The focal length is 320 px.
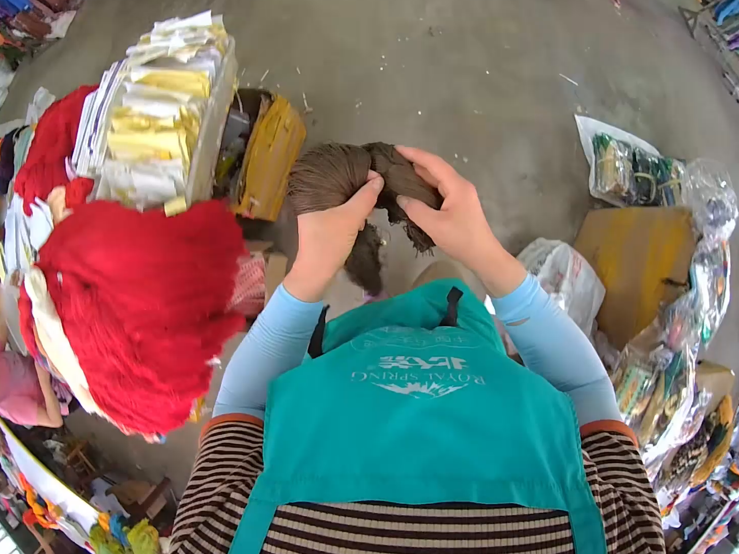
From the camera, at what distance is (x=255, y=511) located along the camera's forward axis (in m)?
0.155

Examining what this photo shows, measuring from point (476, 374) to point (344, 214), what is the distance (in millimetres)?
192

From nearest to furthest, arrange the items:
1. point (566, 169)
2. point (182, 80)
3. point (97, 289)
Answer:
point (97, 289) < point (182, 80) < point (566, 169)

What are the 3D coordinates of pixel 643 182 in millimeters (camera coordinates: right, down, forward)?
(1420, -478, 1105)

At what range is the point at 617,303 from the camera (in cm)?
95.9

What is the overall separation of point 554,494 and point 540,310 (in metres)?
0.208

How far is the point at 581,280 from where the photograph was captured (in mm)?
983

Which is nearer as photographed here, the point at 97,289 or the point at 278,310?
the point at 278,310

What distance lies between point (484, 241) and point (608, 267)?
1102 mm

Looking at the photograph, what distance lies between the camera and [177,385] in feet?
1.762

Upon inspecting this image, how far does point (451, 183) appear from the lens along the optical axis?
29.6 centimetres

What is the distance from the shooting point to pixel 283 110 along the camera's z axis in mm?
979

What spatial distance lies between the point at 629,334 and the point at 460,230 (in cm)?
116.0

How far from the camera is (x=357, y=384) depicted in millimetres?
240

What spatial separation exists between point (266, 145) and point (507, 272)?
95.7 cm

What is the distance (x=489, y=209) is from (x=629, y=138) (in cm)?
103.2

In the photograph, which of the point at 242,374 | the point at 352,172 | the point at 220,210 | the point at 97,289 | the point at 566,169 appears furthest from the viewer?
the point at 566,169

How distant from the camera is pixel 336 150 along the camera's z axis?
11.95 inches

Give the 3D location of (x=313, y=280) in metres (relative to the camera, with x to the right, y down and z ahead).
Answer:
(-0.056, 0.003, 0.315)

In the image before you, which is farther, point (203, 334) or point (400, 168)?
point (203, 334)

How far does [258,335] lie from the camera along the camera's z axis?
0.335 m

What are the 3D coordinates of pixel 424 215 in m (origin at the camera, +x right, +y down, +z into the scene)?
(0.056, -0.063, 0.315)

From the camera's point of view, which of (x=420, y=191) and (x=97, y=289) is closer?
(x=420, y=191)
